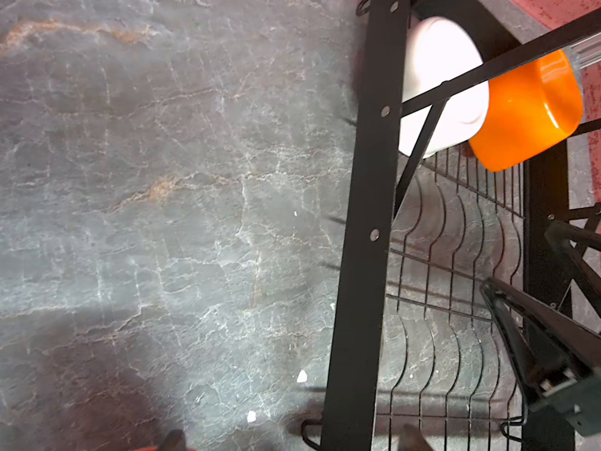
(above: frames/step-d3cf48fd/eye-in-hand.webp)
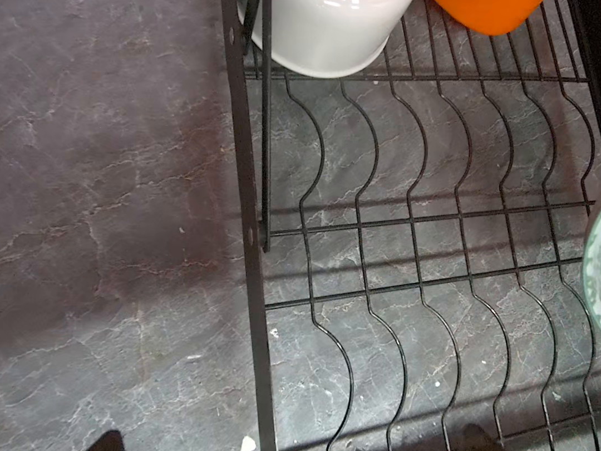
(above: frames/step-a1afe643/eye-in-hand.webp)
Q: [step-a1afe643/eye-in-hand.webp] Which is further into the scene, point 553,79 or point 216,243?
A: That would be point 553,79.
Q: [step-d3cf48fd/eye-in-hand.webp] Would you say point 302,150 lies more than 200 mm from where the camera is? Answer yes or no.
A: Yes.
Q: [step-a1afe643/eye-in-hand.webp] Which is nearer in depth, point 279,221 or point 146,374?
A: Point 146,374 is closer.
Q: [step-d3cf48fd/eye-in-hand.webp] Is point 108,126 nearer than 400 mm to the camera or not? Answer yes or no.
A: Yes.
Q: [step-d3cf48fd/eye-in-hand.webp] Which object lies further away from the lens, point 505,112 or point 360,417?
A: Point 505,112 is the farther one.
